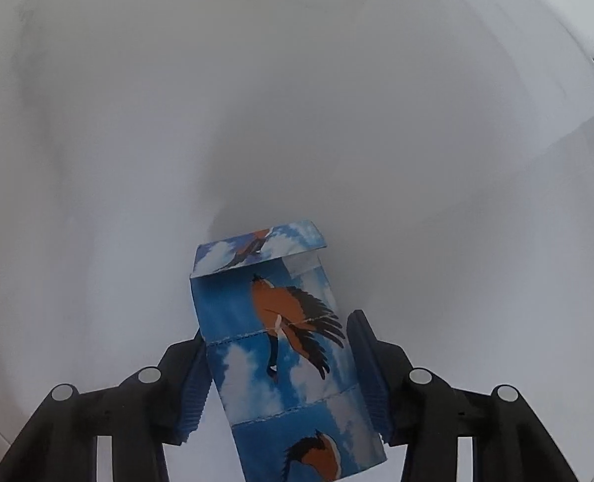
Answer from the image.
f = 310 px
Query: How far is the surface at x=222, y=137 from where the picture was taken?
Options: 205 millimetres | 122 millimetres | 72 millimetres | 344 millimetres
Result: 122 millimetres
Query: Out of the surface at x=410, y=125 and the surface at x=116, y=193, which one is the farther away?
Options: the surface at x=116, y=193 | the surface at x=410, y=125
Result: the surface at x=410, y=125
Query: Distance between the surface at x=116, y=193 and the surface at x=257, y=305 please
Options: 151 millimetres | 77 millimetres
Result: 77 millimetres
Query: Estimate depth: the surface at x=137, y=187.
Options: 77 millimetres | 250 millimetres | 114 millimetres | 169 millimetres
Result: 114 millimetres
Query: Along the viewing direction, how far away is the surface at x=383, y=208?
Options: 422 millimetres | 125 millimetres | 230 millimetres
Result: 125 millimetres
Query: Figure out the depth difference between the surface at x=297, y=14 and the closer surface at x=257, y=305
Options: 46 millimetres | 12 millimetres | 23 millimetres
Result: 46 millimetres
